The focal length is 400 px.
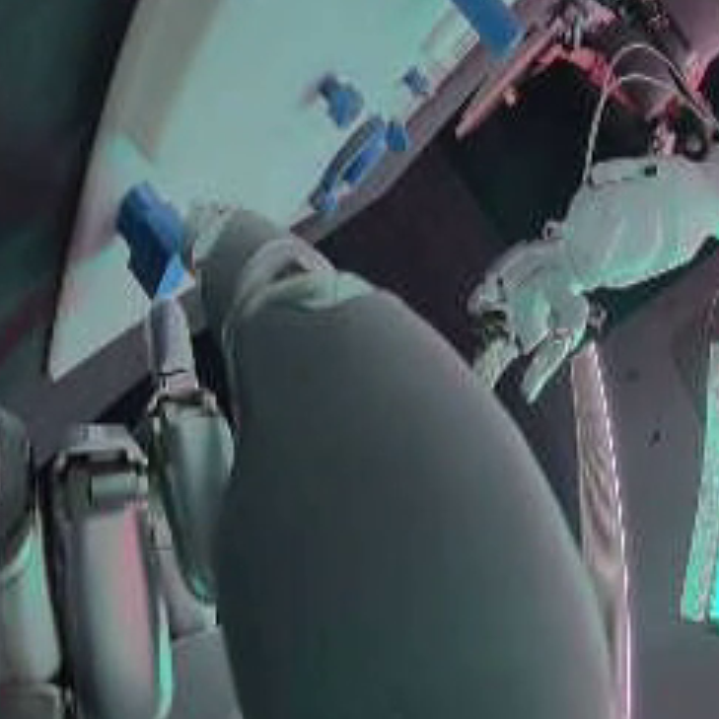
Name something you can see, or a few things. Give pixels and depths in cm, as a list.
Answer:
- small blue peg (149, 229): 10.6 cm

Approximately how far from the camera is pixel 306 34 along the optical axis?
102 mm

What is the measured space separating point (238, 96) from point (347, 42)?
0.052 metres

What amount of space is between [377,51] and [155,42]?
11.7cm

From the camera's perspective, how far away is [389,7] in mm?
129

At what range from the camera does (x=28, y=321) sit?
11.1 centimetres

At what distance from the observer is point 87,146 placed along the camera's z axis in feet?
0.284

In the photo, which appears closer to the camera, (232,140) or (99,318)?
(232,140)

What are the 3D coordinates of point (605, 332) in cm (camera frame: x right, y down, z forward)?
(202.1, -19.1, 301.7)

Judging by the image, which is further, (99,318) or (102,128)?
(99,318)

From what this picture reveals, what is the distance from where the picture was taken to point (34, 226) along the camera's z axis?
86 millimetres

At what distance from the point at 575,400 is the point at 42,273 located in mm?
3048

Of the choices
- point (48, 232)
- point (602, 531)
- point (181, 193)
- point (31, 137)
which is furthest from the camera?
point (602, 531)

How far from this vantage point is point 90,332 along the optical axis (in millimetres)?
151

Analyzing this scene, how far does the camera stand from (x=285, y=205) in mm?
271

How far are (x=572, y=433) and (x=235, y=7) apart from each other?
104.65 inches

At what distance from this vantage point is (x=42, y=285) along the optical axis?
106 millimetres

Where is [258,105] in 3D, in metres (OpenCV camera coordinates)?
(-0.029, -0.064, 0.112)
